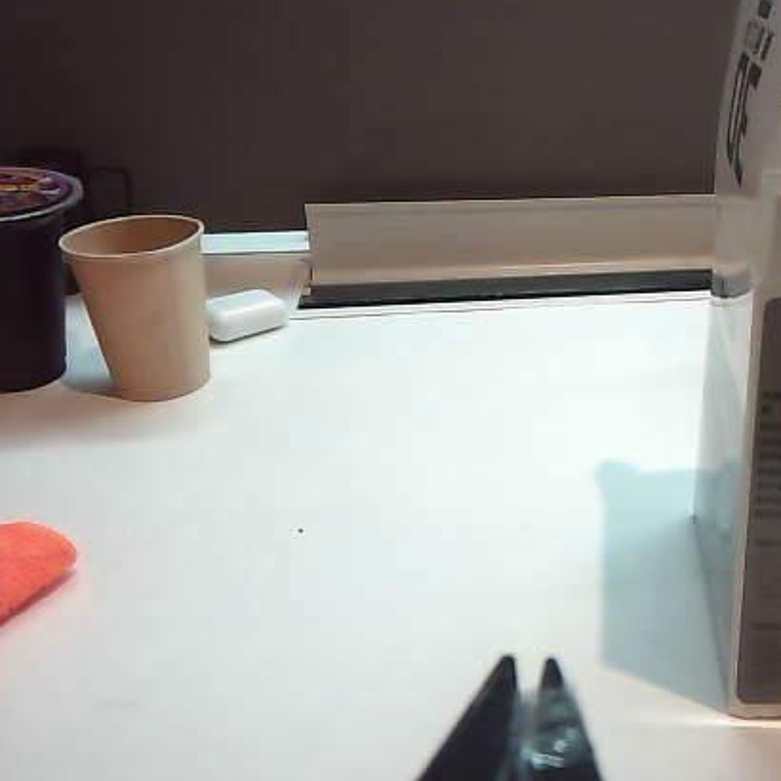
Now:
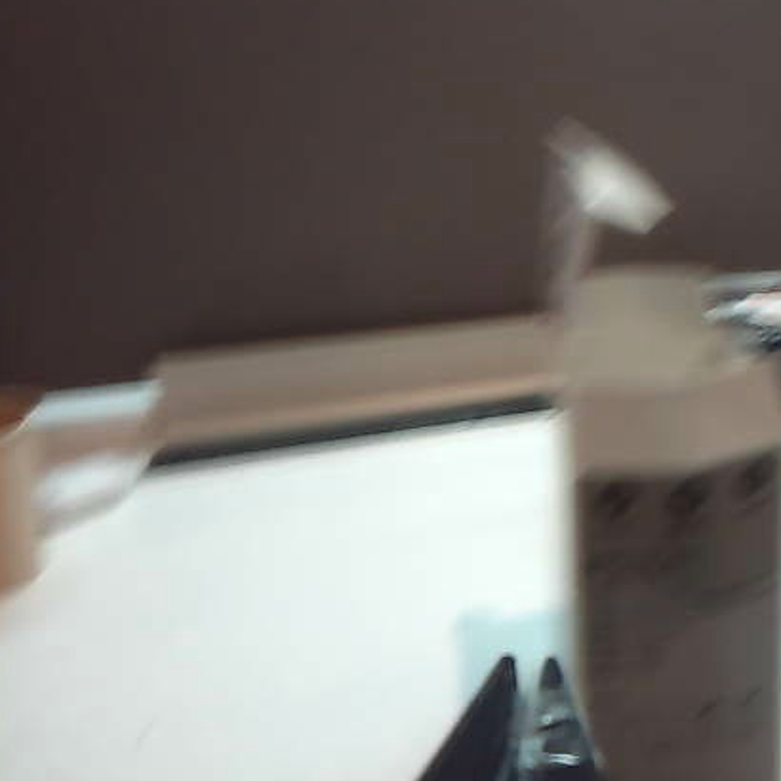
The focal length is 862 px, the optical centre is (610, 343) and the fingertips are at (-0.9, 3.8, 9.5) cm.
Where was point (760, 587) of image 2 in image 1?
out of view
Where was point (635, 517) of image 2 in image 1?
out of view
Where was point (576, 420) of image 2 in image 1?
[771, 233]
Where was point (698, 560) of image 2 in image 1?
out of view
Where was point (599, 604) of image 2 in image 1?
[771, 446]
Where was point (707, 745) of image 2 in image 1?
out of view
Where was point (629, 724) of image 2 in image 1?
out of view
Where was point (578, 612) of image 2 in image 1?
[750, 448]
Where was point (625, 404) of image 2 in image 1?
out of view
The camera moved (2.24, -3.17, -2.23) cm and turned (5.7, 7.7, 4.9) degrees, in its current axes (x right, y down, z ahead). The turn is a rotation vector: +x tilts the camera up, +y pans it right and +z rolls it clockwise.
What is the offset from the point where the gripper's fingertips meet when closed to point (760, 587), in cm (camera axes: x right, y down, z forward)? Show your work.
Match in image 1: out of view, so can't triangulate
Estimated depth ≈ 29.2 cm
Right of the camera = (x - centre x) × depth / focal length = (760 - 610) × 29.2 / 862 = 5.1 cm
Down from the camera = (y - centre y) × depth / focal length = (587 - 343) × 29.2 / 862 = 8.3 cm
Offset = (right, down, depth) - fingertips = (5.1, 8.3, 29.2) - (-0.9, 3.8, 9.5) = (6.0, 4.5, 19.7) cm
Between the fingers? no
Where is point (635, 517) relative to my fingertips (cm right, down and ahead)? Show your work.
Match in image 1: out of view, so can't triangulate
Estimated depth ≈ 27.1 cm
Right of the camera = (x - centre x) × depth / focal length = (635 - 610) × 27.1 / 862 = 0.8 cm
Down from the camera = (y - centre y) × depth / focal length = (517 - 343) × 27.1 / 862 = 5.5 cm
Offset = (right, down, depth) - fingertips = (0.8, 5.5, 27.1) - (-0.9, 3.8, 9.5) = (1.7, 1.7, 17.6) cm
Between the fingers? no
